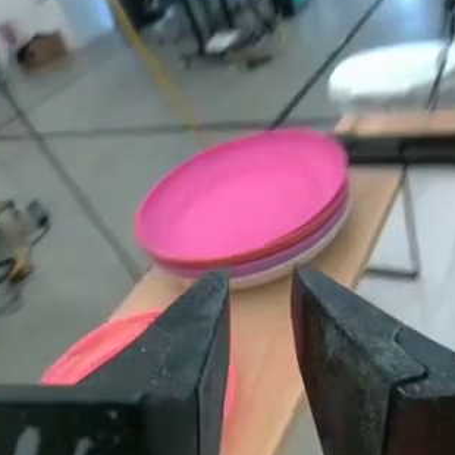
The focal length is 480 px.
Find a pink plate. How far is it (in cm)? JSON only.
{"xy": [225, 207], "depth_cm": 46.0}
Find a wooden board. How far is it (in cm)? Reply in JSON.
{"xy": [267, 398], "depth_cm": 30.8}
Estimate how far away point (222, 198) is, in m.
0.470
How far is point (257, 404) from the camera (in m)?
0.307
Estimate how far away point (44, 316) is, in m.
2.140
